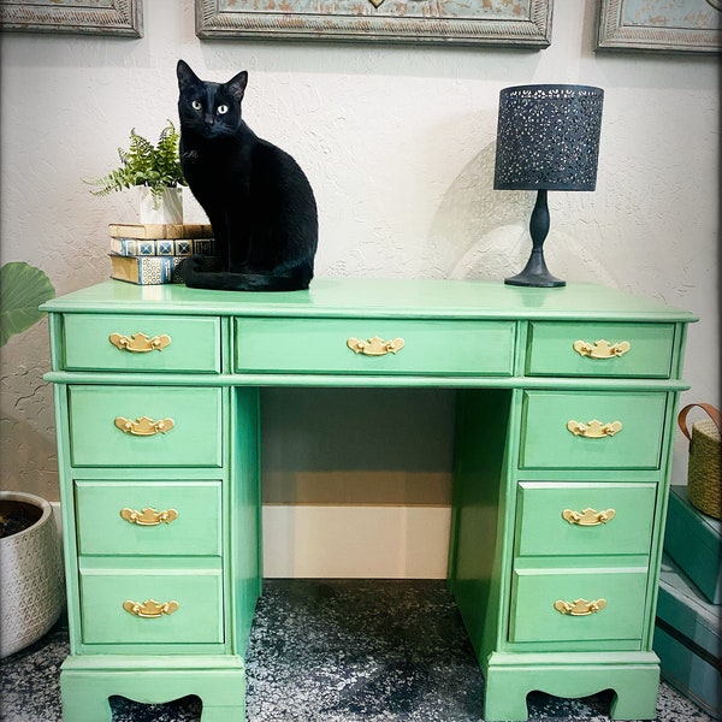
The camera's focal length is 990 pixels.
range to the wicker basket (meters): 1.96
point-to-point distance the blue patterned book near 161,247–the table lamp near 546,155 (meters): 0.75
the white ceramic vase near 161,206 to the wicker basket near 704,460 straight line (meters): 1.17
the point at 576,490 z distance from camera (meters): 1.78
